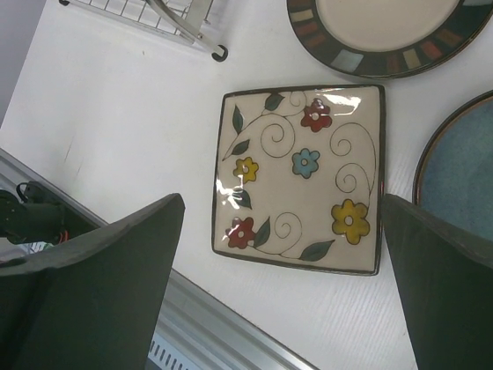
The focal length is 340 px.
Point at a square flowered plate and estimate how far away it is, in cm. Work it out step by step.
Pixel: (300, 163)
Edge pixels: (294, 267), (303, 87)
Size in pixels = √((303 - 294)² + (267 - 87)²) = 180 px
Physical size ≈ 21.3 cm
Depth = focal length × physical size / size in pixels = 340 × 21.3 / 180 = 40.2 cm
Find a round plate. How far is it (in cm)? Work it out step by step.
Pixel: (376, 12)
Edge pixels: (289, 12), (492, 12)
Size in pixels = 492 - 289 = 203 px
Physical size ≈ 20.8 cm
Depth = focal length × physical size / size in pixels = 340 × 20.8 / 203 = 34.8 cm
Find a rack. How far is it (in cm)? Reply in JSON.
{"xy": [177, 0], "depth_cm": 53.2}
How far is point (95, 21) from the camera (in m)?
0.604
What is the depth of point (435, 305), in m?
0.098
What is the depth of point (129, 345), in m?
0.101
